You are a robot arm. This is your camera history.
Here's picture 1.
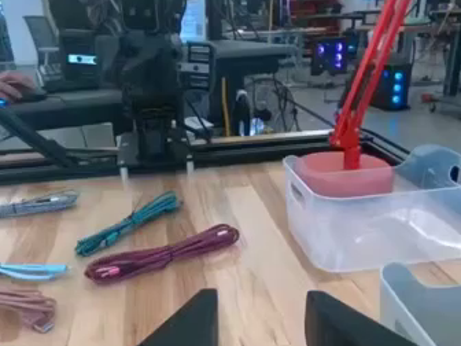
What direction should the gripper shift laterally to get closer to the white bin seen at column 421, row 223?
right
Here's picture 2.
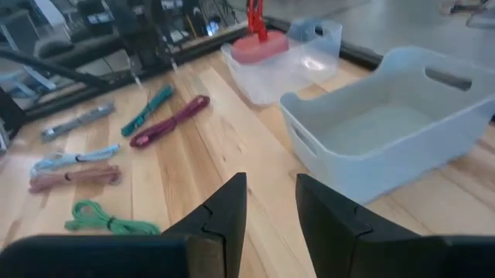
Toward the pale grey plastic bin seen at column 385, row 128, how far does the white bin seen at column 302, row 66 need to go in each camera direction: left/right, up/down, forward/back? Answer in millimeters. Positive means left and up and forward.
(-91, -113, -102)
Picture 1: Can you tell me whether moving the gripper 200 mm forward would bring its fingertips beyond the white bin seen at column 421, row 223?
No.
